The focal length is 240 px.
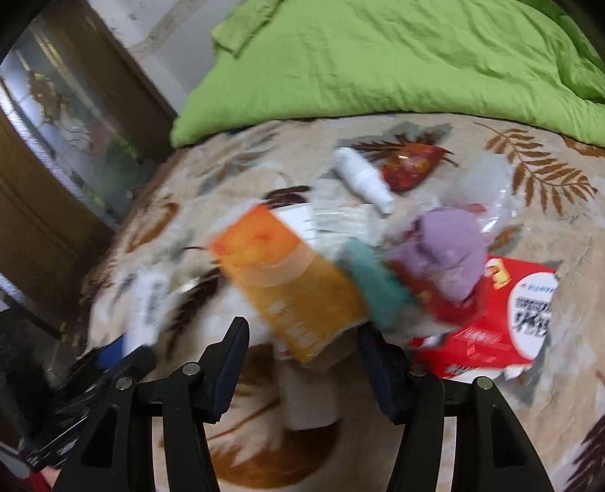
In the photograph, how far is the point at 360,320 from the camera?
103mm

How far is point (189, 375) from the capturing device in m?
0.069

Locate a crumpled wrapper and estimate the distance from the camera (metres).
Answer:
(451, 251), 0.084 metres

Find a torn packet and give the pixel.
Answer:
(499, 322)

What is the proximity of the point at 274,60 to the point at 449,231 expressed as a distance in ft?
1.462

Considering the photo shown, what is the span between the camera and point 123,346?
15.2 cm

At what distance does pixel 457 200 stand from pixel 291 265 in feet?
0.350

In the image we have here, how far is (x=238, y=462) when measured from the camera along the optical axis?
112 mm

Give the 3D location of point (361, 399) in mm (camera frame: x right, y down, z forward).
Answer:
(36, 92, 120)

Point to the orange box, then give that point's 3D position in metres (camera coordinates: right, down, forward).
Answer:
(287, 279), at (-0.008, 0.017, 0.123)

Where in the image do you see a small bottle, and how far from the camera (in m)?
(364,179), 0.202 m

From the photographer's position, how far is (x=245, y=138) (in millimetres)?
415

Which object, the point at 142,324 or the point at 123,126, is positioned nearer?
the point at 142,324

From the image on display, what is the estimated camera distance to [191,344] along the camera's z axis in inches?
7.60

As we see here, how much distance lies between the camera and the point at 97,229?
0.683 metres

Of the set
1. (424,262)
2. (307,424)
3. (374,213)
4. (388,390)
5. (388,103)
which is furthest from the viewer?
(388,103)

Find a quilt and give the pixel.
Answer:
(405,55)

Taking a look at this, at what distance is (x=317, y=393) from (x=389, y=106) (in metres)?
0.355

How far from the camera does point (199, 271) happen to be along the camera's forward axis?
24.5cm

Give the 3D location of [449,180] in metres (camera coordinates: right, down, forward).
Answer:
(0.136, -0.063, 0.188)

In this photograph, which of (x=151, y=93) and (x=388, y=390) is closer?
(x=388, y=390)

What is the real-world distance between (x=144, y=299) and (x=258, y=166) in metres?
0.242
